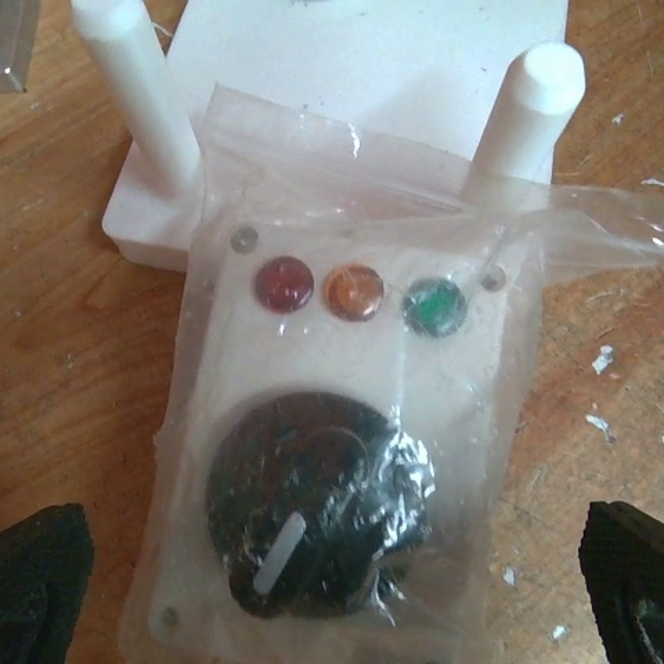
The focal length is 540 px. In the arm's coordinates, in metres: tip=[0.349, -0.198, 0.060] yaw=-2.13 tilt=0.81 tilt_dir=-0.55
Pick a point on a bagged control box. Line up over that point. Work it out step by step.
Bagged control box: pixel (335, 415)
Going straight down, the gripper lands at: (334, 528)
Gap right in the image ≈ 0.000 m
Gap up in the image ≈ 0.017 m
Image right, in the arm's axes = (cos(yaw), sin(yaw)) = (cos(-2.13), sin(-2.13)) = (-0.531, -0.848)
Image up, in the arm's axes = (-sin(yaw), cos(yaw)) = (0.848, -0.531)
Move = gap right * image right + gap up * image up = 0.000 * (-0.531, -0.848) + 0.017 * (0.848, -0.531) = (0.014, -0.009) m
New position = tip + move = (0.349, -0.198) + (0.014, -0.009) = (0.363, -0.207) m
Length of the move = sqrt(0.014^2 + (-0.009)^2) = 0.017 m
Lined up to begin with (within 0.02 m)? 0.017 < 0.02, so yes
